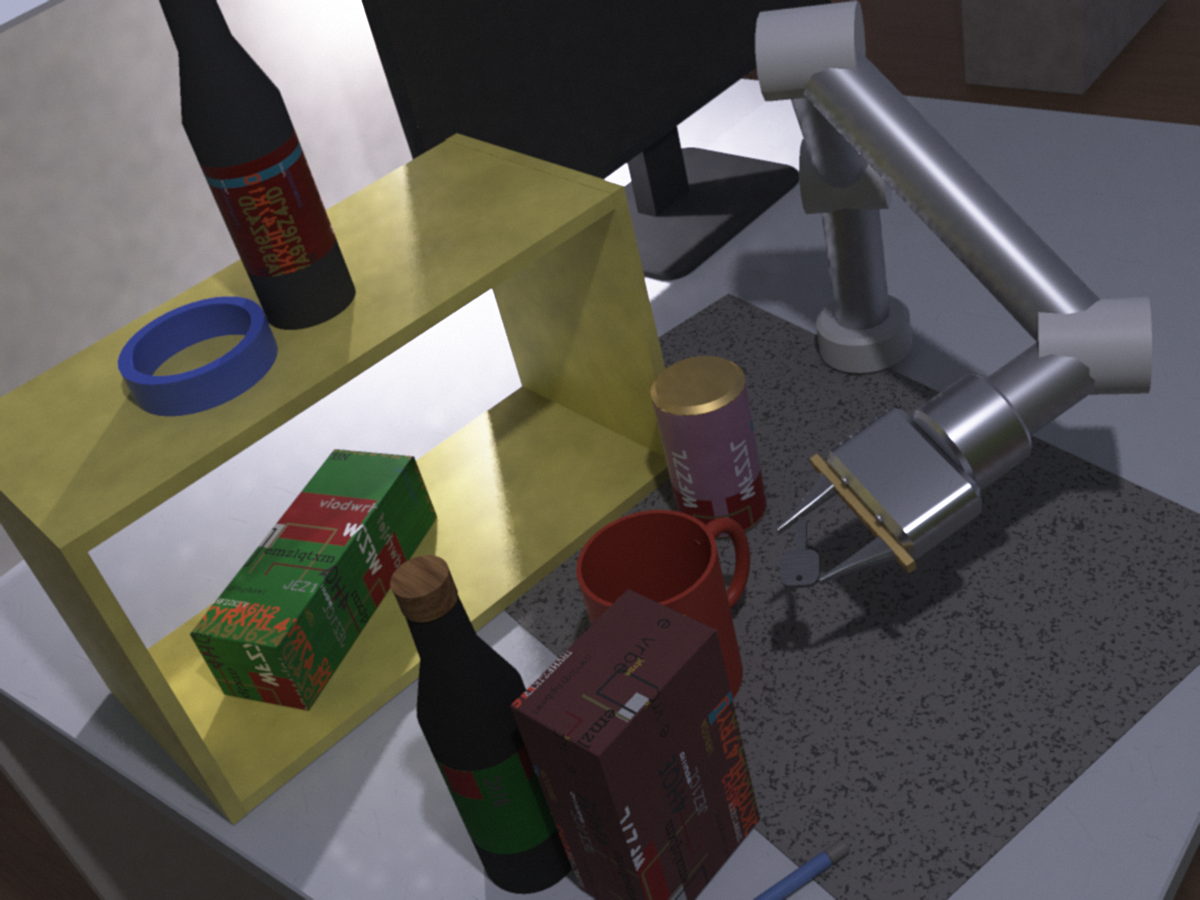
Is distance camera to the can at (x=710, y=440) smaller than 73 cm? no
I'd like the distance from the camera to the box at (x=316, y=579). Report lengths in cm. 92.7 cm
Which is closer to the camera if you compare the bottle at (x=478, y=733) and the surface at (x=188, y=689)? the bottle at (x=478, y=733)
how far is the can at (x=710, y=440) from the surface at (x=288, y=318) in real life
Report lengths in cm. 29.2 cm
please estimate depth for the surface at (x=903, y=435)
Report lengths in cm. 80.9 cm
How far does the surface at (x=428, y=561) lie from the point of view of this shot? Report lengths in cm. 67.6 cm
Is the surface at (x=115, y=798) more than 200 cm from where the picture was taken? no
